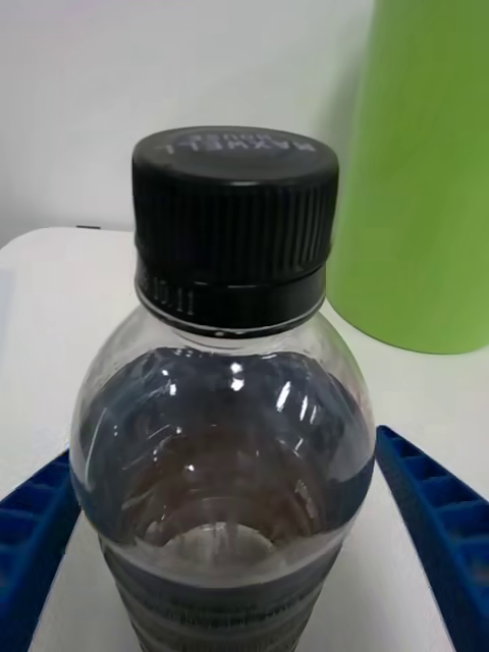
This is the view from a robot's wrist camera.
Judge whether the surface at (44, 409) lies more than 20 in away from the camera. No.
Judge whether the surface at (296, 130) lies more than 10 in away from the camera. Yes.
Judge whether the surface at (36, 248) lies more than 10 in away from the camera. Yes.
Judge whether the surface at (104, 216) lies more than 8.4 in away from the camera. Yes.
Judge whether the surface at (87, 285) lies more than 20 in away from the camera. No.
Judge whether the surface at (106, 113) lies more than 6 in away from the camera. Yes.
